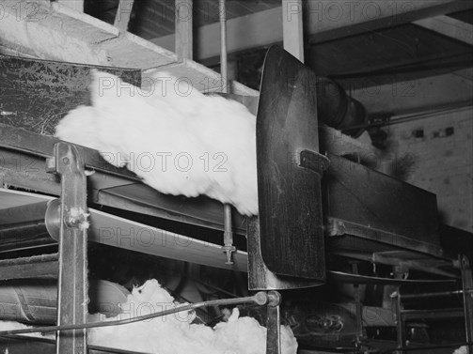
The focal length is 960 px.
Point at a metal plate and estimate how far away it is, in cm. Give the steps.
Pixel: (286, 171)
Edges: (278, 47), (293, 278)
Size in pixels = sqrt((293 - 278)^2 + (278 - 47)^2) = 231 px
True size ≈ 74.0 cm
Depth = focal length * true size / size in pixels = 960 * 74.0 / 231 = 307.5 cm
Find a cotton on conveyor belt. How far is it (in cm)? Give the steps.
Pixel: (171, 137)
Edges: (79, 107), (256, 173)
Size in pixels = sqrt((256 - 79)^2 + (173 - 107)^2) = 189 px
True size ≈ 58.4 cm
Depth = focal length * true size / size in pixels = 960 * 58.4 / 189 = 296.6 cm
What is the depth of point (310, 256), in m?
3.16
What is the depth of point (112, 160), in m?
2.82
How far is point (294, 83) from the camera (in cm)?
316.4
